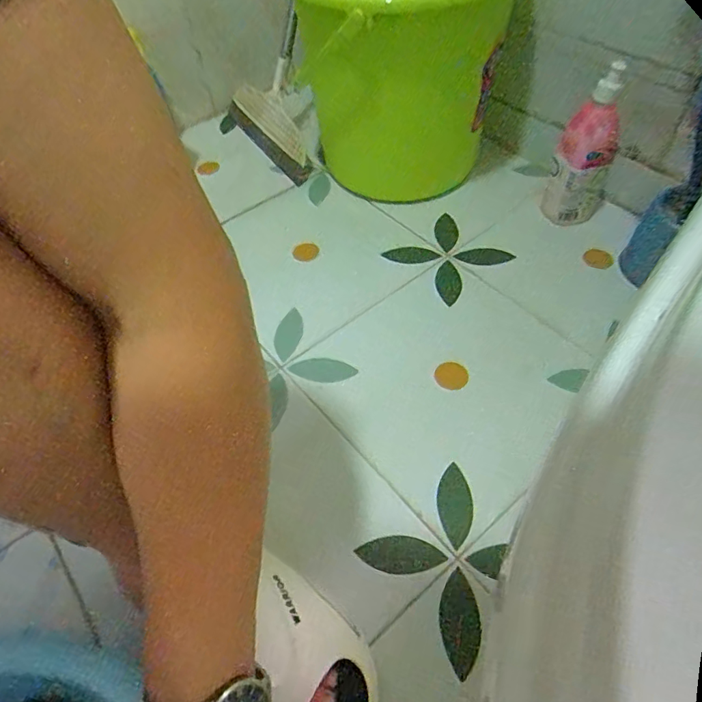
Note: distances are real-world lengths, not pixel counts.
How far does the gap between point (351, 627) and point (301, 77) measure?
2.652 ft

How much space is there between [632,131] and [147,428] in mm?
679

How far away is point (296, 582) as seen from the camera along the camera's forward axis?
433 mm

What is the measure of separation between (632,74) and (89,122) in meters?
0.62

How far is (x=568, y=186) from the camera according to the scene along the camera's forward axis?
69.5cm

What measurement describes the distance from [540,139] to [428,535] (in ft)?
2.06

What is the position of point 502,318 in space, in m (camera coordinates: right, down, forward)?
(0.197, -0.042, 0.640)

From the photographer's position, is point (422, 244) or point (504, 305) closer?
point (504, 305)

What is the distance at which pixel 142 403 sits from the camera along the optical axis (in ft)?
0.76

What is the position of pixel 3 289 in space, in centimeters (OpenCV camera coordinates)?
(-12.9, -2.3, 18.3)

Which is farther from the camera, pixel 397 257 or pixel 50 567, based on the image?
pixel 397 257

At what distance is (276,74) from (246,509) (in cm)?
85.6

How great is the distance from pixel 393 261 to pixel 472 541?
412 millimetres

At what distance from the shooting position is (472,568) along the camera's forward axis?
1.546 ft

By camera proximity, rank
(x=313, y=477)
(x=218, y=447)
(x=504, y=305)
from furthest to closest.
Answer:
(x=504, y=305)
(x=313, y=477)
(x=218, y=447)

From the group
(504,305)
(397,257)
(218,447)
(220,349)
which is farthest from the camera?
(397,257)

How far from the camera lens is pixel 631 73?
568 mm

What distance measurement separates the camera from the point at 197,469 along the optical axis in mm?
255

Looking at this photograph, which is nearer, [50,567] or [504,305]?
[50,567]

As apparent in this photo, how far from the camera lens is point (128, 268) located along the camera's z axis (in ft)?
0.64

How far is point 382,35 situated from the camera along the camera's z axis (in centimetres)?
57.8

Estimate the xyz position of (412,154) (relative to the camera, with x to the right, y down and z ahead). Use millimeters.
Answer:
(110, -350, 877)

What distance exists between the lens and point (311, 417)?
1.890 ft
